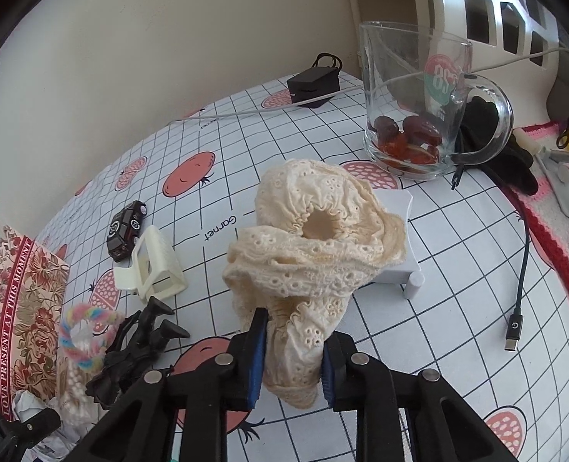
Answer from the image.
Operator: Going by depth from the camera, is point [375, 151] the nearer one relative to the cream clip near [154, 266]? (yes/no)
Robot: No
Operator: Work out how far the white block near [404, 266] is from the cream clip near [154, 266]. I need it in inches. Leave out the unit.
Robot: 6.0
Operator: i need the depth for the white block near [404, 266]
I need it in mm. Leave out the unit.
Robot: 109
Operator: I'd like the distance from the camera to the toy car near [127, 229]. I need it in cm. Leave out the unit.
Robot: 19.2
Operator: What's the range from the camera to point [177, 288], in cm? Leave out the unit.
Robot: 15.5
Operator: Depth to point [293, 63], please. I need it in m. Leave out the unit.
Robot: 0.395
